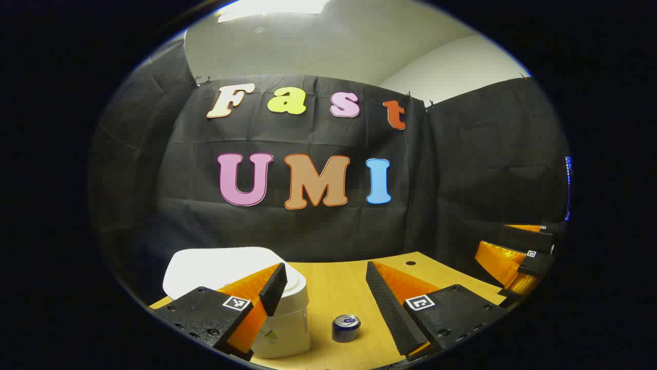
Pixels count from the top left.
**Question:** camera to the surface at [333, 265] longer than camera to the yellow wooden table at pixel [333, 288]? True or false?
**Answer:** true

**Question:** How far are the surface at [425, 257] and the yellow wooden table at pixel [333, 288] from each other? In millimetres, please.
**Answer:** 560 millimetres

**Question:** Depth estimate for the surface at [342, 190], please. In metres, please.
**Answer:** 0.818 metres

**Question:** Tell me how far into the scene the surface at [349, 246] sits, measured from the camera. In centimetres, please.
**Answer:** 82.0 centimetres

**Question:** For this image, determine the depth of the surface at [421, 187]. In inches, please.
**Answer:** 32.1 inches

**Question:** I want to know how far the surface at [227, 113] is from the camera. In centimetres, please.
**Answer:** 71.7 centimetres

